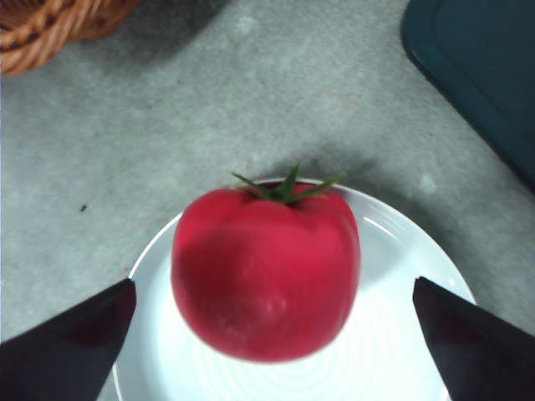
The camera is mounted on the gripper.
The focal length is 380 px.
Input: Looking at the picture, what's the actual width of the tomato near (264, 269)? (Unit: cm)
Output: 7.1 cm
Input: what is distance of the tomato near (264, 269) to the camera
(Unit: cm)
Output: 12.1 cm
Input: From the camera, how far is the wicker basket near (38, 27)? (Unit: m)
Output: 0.140 m
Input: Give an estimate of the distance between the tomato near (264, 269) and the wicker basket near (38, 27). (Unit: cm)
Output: 12.2 cm
